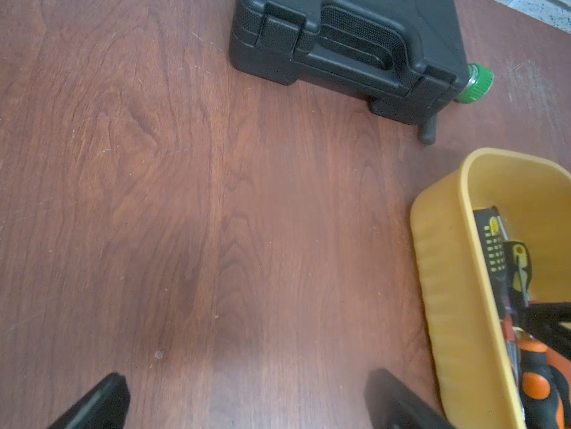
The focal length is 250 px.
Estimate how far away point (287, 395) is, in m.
0.190
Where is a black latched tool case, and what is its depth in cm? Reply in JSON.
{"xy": [383, 51], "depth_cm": 24.8}
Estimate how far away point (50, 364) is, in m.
0.159
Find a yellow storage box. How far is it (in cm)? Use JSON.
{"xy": [544, 204], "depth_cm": 25.9}
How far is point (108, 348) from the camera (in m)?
0.168
